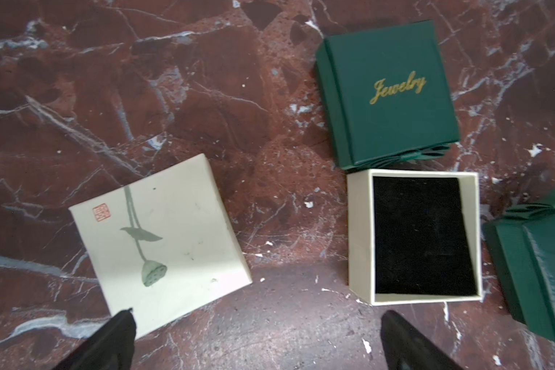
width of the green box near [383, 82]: 88 millimetres
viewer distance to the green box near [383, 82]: 168 millimetres
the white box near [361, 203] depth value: 174 millimetres
